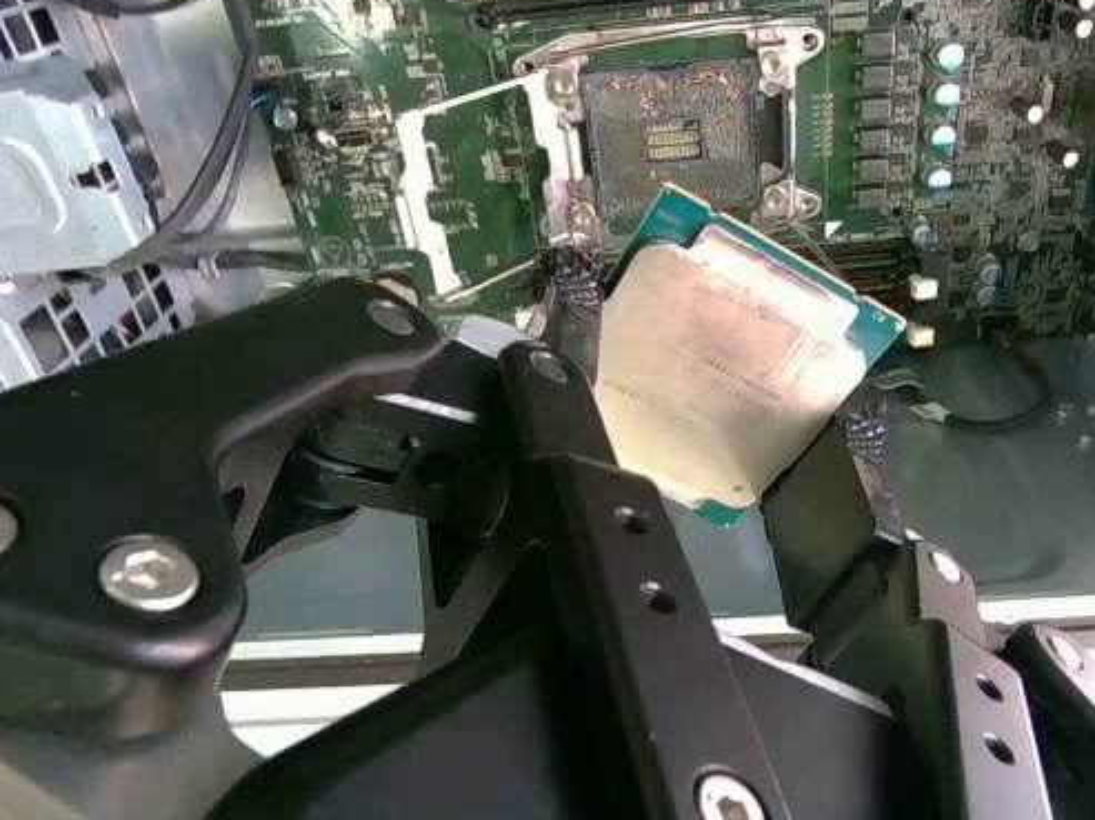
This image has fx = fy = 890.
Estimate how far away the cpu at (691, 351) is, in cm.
14.5
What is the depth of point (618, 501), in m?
0.089
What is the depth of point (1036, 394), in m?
0.319
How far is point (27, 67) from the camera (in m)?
0.255
